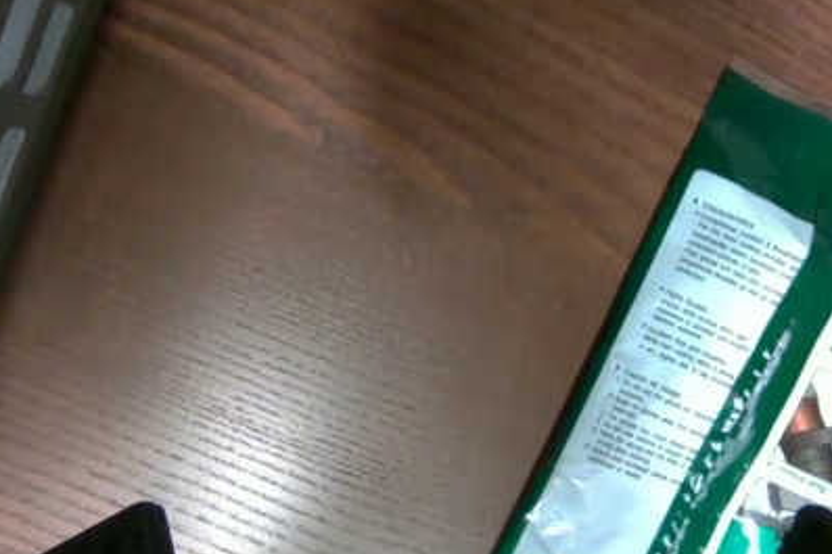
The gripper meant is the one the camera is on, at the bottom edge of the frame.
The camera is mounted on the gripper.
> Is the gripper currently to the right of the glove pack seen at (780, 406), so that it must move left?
No.
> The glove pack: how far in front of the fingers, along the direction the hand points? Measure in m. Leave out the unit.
0.143
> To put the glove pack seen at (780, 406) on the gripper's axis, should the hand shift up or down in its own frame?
down
